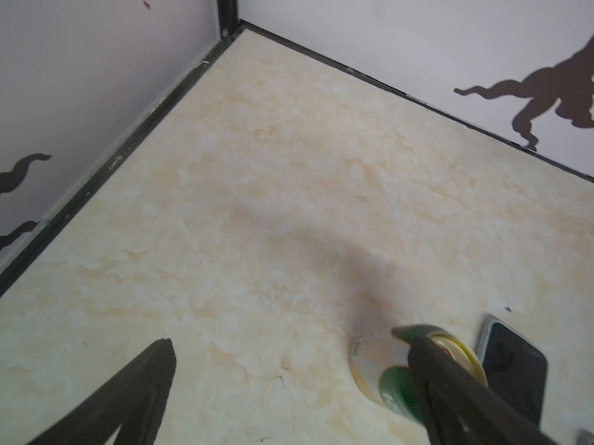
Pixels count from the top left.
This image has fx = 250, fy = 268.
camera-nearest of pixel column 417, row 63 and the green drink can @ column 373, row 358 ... the green drink can @ column 373, row 358
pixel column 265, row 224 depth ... 32 centimetres
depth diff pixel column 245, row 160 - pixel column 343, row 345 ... 7 centimetres
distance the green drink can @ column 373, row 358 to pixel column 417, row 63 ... 47 centimetres
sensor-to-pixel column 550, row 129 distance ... 46 centimetres
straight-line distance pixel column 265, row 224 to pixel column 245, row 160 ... 10 centimetres
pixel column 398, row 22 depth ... 42 centimetres
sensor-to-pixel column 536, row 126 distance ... 47 centimetres
